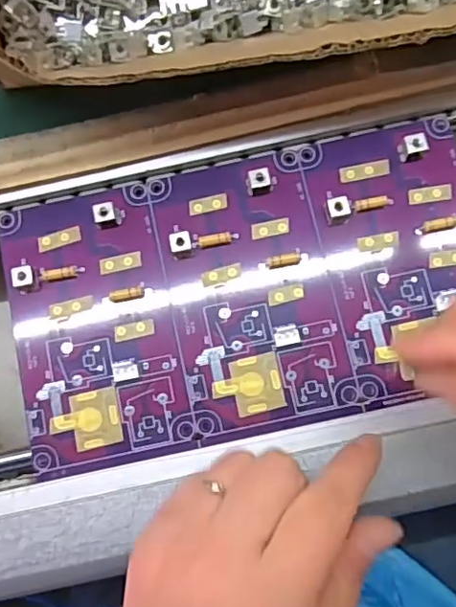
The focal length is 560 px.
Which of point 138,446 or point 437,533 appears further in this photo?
point 437,533

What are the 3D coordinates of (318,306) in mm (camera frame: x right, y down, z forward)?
(46, 2, 291)

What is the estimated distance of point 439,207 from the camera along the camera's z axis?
0.300 metres

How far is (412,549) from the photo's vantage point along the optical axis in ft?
1.399

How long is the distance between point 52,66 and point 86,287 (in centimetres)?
11.1

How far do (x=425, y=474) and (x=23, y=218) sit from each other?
24.3cm

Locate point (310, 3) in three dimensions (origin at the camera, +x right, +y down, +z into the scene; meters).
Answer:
(0.041, -0.148, 0.282)

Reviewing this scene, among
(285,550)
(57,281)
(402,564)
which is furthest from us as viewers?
(402,564)

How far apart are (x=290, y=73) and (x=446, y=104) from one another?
0.088 m

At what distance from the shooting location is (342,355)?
0.938 feet

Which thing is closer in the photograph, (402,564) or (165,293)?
(165,293)

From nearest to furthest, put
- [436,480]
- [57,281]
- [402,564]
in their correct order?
[436,480]
[57,281]
[402,564]

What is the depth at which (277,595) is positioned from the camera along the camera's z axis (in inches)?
7.36

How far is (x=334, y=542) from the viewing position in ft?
0.646

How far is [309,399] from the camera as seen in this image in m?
0.282

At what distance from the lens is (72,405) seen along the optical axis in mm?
284

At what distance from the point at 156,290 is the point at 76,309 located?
0.143ft

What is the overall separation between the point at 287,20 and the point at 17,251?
182 mm

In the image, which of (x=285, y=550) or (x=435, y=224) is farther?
(x=435, y=224)

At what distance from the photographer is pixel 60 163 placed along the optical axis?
0.299 metres

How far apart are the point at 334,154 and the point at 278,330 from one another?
10.2 centimetres

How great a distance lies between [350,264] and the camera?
295mm

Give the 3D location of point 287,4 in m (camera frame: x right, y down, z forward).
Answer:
(0.030, -0.148, 0.283)
